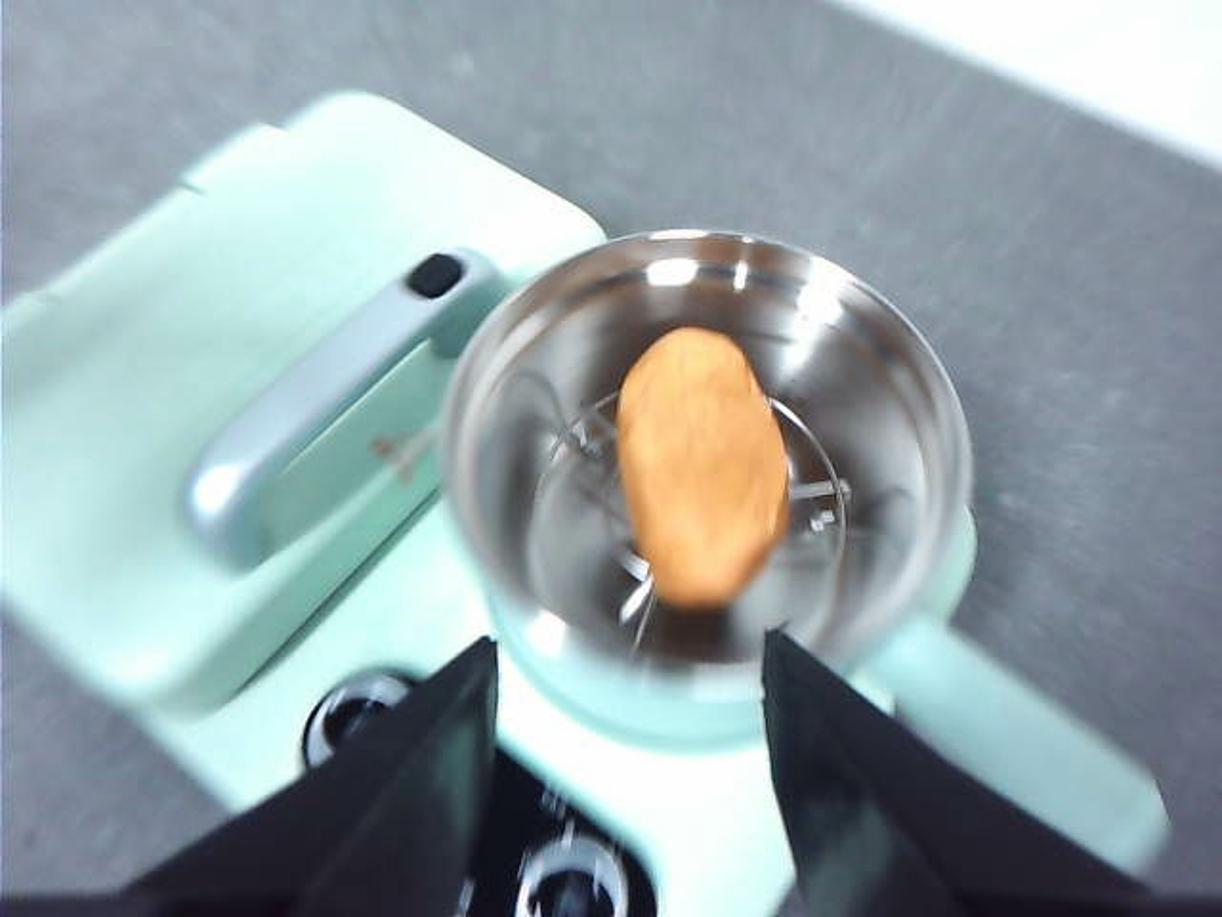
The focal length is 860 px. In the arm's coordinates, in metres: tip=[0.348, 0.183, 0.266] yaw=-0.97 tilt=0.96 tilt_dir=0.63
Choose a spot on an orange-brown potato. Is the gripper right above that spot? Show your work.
Orange-brown potato: at (703, 465)
Spot straight below the gripper: (645, 867)
Gap right in the image ≈ 0.018 m
Gap up in the image ≈ 0.092 m
Image right, in the arm's axes = (cos(yaw), sin(yaw)) = (cos(-0.97), sin(-0.97)) = (0.565, -0.825)
Image up, in the arm's axes = (-sin(yaw), cos(yaw)) = (0.825, 0.565)
Move = gap right · image right + gap up · image up = 0.018 · (0.565, -0.825) + 0.092 · (0.825, 0.565) = (0.086, 0.037) m
Target = tip + move = (0.348, 0.183) + (0.086, 0.037) = (0.434, 0.220) m
Distance to move = √(0.086² + 0.037²) = 0.094 m
Lined up (within 0.02 m)? 0.094 ≥ 0.02, so no
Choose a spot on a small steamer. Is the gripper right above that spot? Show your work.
Small steamer: at (879, 421)
Spot straight below the gripper: (645, 867)
Gap right in the image ≈ 0.075 m
Gap up in the image ≈ 0.115 m
Image right, in the arm's axes = (cos(yaw), sin(yaw)) = (cos(-0.97), sin(-0.97)) = (0.565, -0.825)
Image up, in the arm's axes = (-sin(yaw), cos(yaw)) = (0.825, 0.565)
Move = gap right · image right + gap up · image up = 0.075 · (0.565, -0.825) + 0.115 · (0.825, 0.565) = (0.137, 0.003) m
Target = tip + move = (0.348, 0.183) + (0.137, 0.003) = (0.485, 0.186) m
Distance to move = √(0.137² + 0.003²) = 0.137 m
Lined up (within 0.02 m)? 0.137 ≥ 0.02, so no
